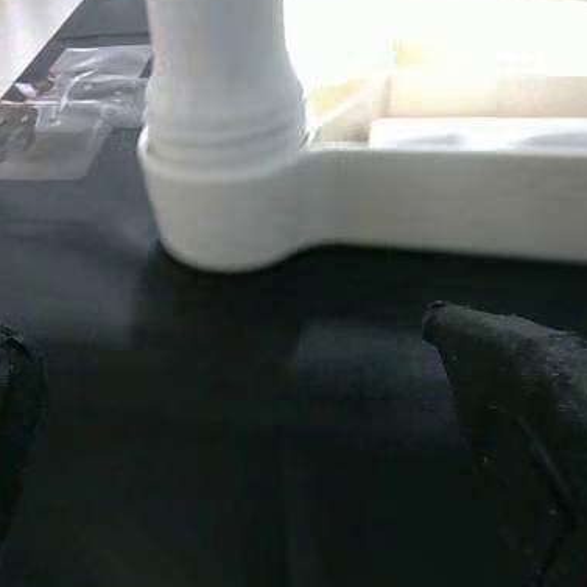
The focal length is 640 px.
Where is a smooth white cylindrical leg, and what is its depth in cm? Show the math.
Location: (223, 142)
Edge pixels: (150, 87), (299, 84)
Span in pixels = sqrt((299 - 150)^2 + (87 - 84)^2) = 149 px
Actual span ≈ 4.8 cm
Depth = focal length * actual span / span in pixels = 640 * 4.8 / 149 = 20.6 cm
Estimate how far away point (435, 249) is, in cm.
21.8
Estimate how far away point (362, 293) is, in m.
0.21
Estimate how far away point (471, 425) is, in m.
0.09
